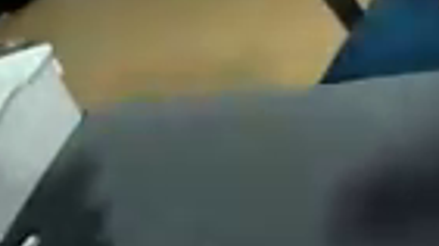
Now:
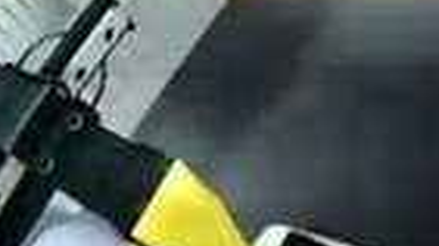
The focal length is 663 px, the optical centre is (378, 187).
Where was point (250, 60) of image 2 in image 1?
[97, 163]
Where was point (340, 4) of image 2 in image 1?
[165, 111]
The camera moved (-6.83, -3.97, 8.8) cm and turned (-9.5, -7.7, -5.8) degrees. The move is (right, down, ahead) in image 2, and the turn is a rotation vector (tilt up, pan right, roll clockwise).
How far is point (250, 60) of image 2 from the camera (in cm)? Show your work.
Match in image 1: (97, 163)
Lens distortion: too large to triangulate
Depth ≈ 45.0 cm
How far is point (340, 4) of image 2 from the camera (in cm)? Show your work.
Match in image 1: (165, 111)
Lens distortion: too large to triangulate
Depth ≈ 44.3 cm
